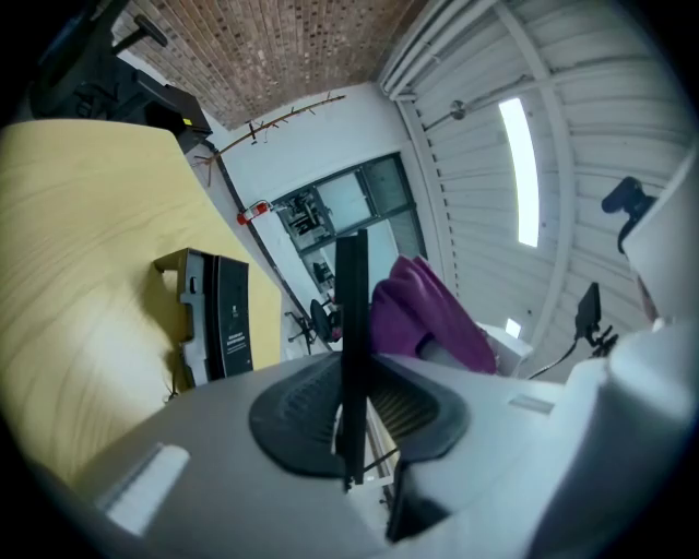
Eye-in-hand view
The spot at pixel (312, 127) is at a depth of 171 centimeters.
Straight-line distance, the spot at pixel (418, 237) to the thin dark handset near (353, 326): 321 centimeters.
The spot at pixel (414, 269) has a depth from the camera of 12 centimeters.
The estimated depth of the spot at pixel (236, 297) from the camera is 22 centimeters.
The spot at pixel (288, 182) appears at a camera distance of 195 centimeters.
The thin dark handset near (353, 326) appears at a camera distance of 10 centimeters.
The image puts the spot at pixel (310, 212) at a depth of 239 centimeters.
